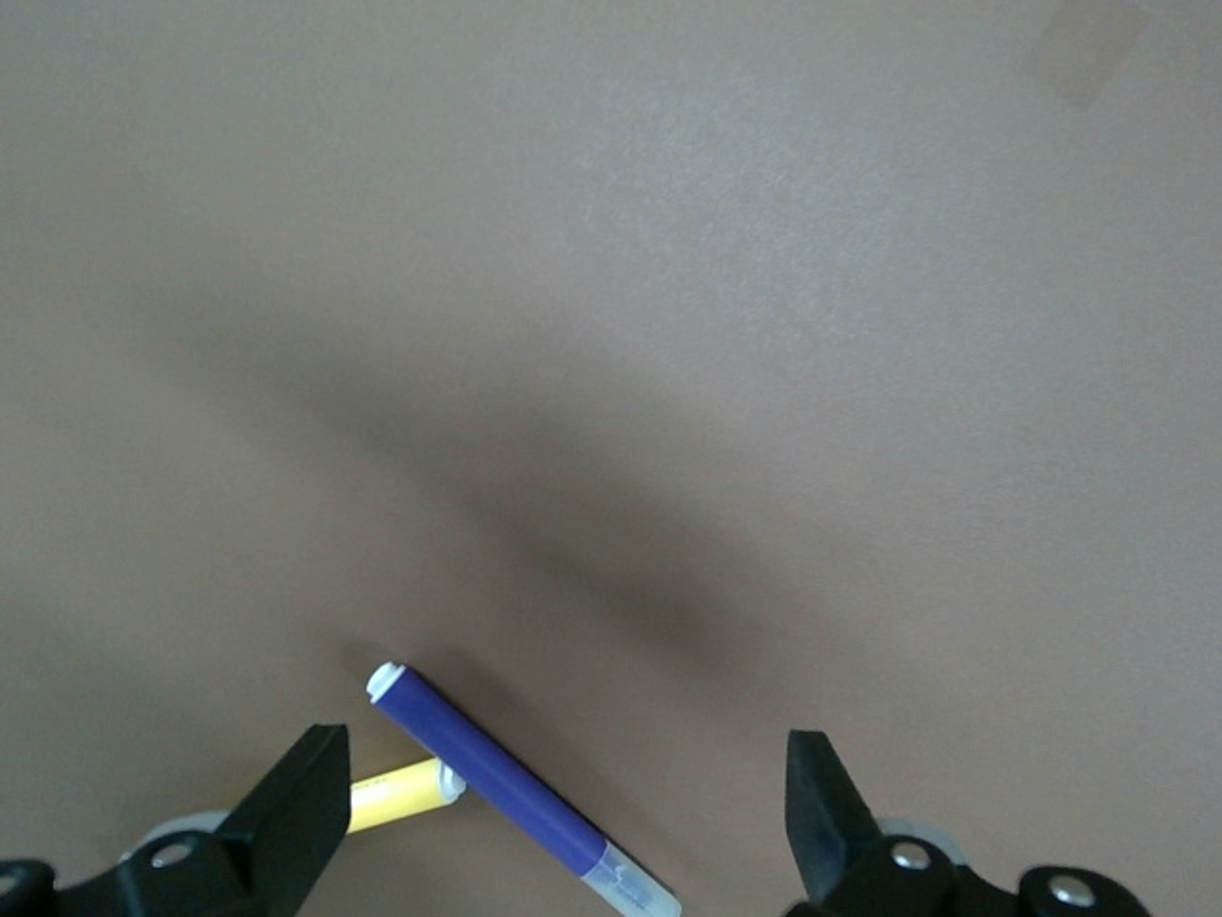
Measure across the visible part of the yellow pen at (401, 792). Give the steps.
Physical size ≈ 1.6 cm
Opposite edges: (395, 771), (409, 816)
Size in pixels = √((409 - 395)² + (816 - 771)²) = 47 px
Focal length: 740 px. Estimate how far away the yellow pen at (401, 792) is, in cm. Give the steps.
Depth = focal length × physical size / size in pixels = 740 × 1.6 / 47 = 25.2 cm
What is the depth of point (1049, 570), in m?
0.232
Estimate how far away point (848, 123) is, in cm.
21.1
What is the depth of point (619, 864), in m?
0.253
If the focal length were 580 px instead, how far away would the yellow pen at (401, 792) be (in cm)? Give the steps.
Depth = focal length × physical size / size in pixels = 580 × 1.6 / 47 = 19.7 cm
